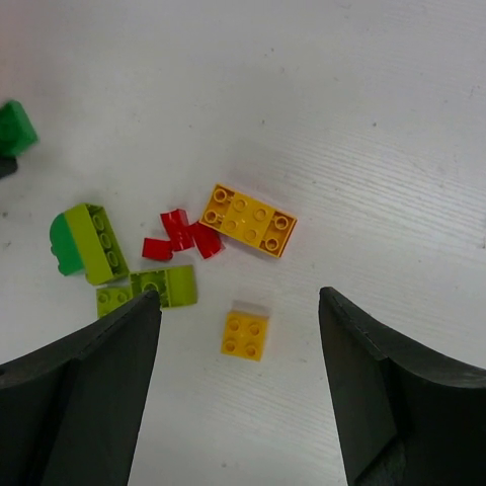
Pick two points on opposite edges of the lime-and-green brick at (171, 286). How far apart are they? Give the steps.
True span ~ 4.9 cm
Endpoints: (132, 292), (194, 284)
Span in pixels = sqrt((194 - 132)**2 + (292 - 284)**2) = 63 px
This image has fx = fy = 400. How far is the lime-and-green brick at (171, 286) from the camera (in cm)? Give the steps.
Depth = focal length * true span / span in pixels = 400 * 4.9 / 63 = 31.1 cm
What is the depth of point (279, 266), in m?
0.32
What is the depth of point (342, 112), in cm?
31.3
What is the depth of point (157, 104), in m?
0.33
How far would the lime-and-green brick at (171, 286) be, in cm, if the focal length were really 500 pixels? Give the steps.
Depth = focal length * true span / span in pixels = 500 * 4.9 / 63 = 38.9 cm
